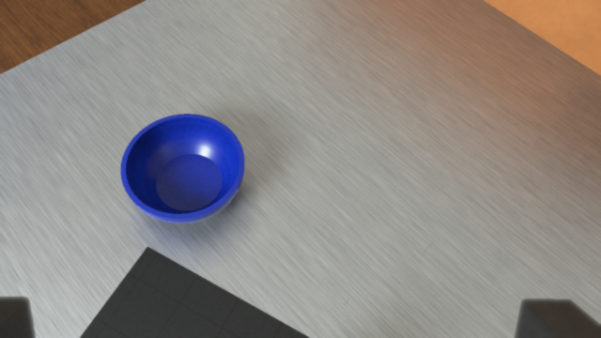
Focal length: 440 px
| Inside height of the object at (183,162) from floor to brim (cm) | 4.0 centimeters |
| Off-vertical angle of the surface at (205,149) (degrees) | 48° |
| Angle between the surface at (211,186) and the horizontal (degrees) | 0° |
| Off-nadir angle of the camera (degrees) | 30° |
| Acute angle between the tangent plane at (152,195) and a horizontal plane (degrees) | 42° |
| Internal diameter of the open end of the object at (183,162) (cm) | 11.2 centimeters |
